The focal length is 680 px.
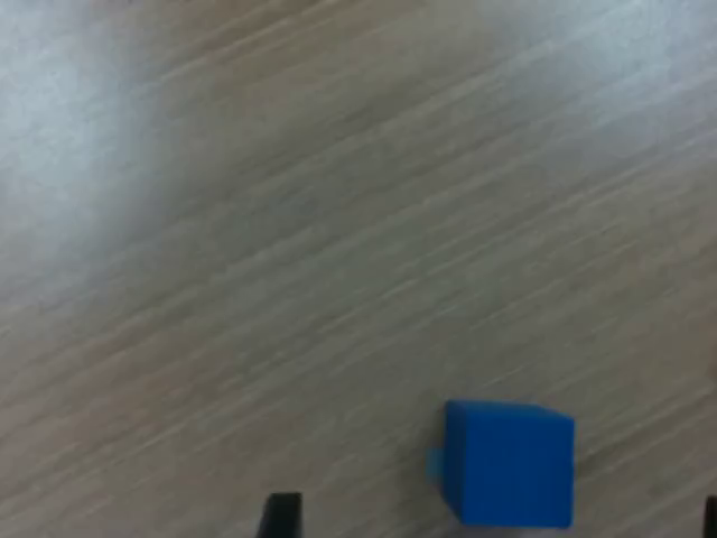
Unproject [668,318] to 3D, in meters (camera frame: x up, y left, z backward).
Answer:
(-0.013, -0.084, -0.187)

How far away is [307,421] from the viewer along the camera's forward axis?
7.09 inches

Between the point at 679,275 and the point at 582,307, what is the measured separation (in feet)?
0.093

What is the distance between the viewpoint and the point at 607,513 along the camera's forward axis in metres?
0.183

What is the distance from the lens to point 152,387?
7.03 inches

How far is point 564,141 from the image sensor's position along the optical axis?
0.189m

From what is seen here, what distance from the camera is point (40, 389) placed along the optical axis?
0.177 m

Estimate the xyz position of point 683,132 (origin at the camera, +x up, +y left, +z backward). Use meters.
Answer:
(0.038, -0.090, -0.191)

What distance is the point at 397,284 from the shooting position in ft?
0.603

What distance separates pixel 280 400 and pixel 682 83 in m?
0.140

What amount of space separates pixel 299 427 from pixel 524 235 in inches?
3.12

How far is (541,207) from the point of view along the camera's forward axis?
0.614 ft

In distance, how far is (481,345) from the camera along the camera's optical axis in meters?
0.184

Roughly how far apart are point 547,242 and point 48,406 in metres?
0.138

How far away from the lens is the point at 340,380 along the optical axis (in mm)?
181

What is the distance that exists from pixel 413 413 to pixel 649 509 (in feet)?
0.221

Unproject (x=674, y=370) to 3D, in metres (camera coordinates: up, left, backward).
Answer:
(-0.027, -0.086, -0.186)

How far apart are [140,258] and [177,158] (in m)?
0.028
